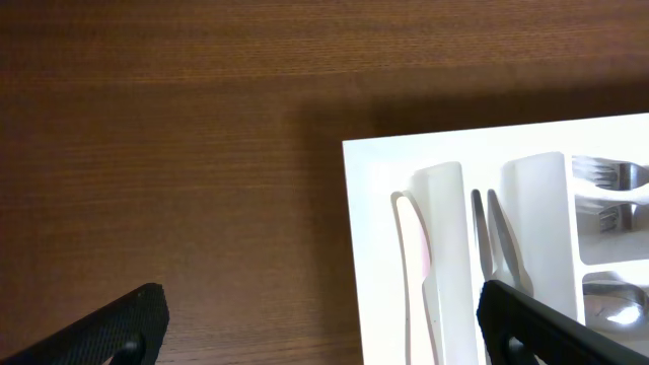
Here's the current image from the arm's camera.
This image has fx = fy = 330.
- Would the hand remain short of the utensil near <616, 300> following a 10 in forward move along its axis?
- No
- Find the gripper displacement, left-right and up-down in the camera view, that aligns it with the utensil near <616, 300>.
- Right 10 in and down 6 in
